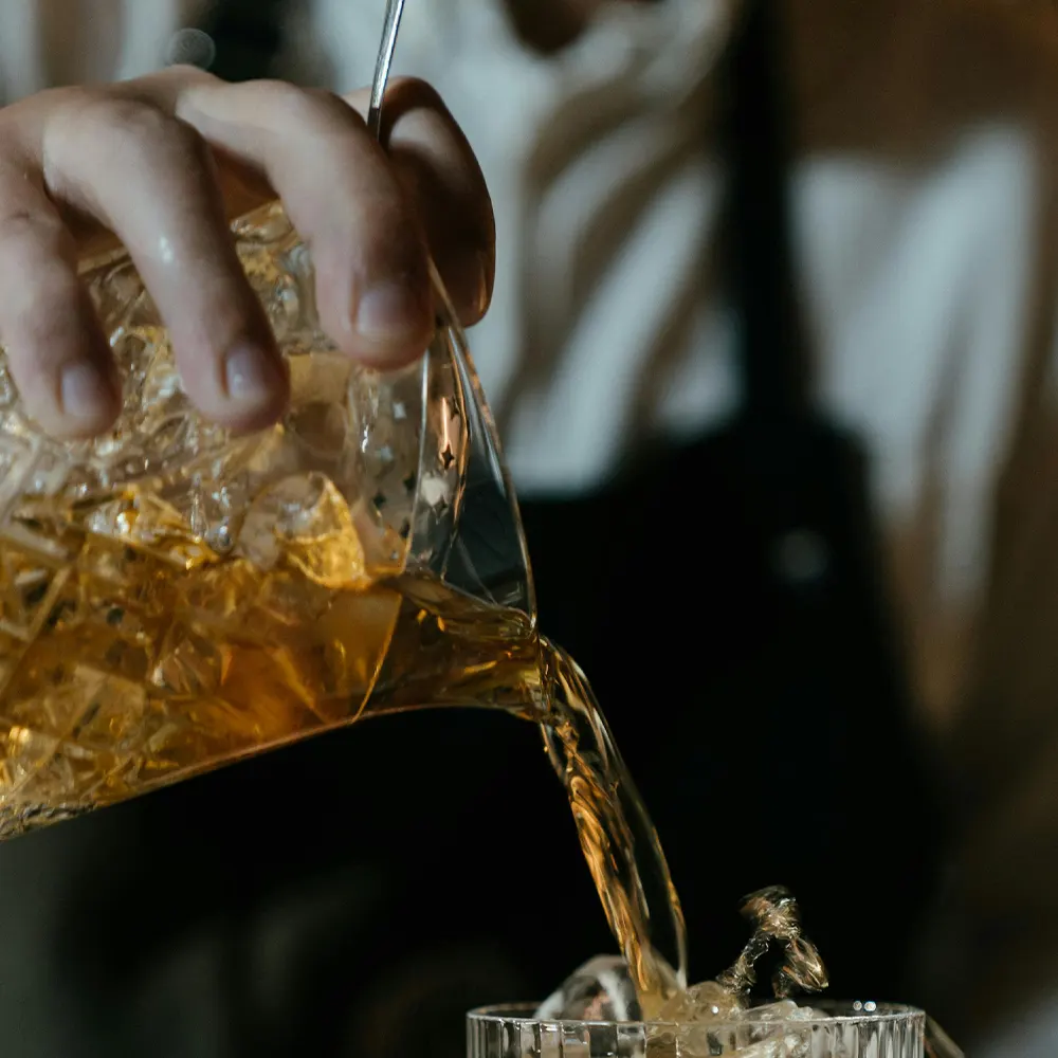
[request] Determine the length of the glass rim.
[reply] 85 mm
